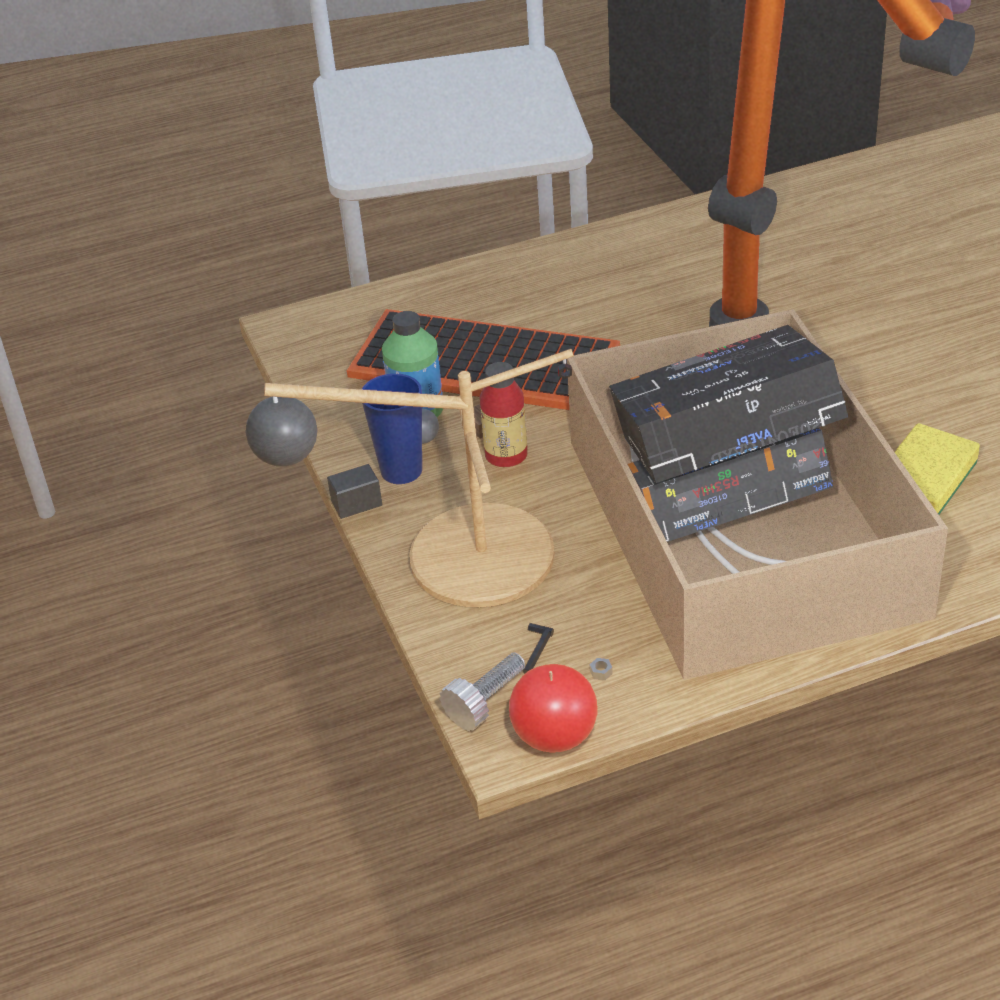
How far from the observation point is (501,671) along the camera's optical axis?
1.623 m

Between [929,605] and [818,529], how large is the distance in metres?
0.164

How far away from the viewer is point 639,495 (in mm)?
1667

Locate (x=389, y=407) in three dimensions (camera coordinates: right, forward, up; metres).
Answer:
(-0.121, 1.881, 0.102)

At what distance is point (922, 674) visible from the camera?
2.509 meters

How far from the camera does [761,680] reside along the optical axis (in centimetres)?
163.5

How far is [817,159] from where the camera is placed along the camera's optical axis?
139.28 inches

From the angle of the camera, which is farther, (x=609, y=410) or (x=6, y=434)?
(x=6, y=434)

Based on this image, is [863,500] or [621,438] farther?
[621,438]

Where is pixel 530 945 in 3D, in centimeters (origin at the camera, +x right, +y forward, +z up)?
(3.9, 220.2, -57.3)

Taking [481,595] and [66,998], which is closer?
[481,595]

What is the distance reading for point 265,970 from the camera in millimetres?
2200

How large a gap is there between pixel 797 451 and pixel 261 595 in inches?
48.26

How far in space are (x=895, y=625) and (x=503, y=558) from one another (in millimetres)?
399

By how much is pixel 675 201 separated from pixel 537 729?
0.989 metres

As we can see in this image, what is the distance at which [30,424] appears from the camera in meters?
3.109

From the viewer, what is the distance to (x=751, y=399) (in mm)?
1637

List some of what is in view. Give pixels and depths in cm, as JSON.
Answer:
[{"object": "hex key", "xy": [540, 644], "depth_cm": 168.0}, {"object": "nut", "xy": [601, 673], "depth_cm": 164.3}]
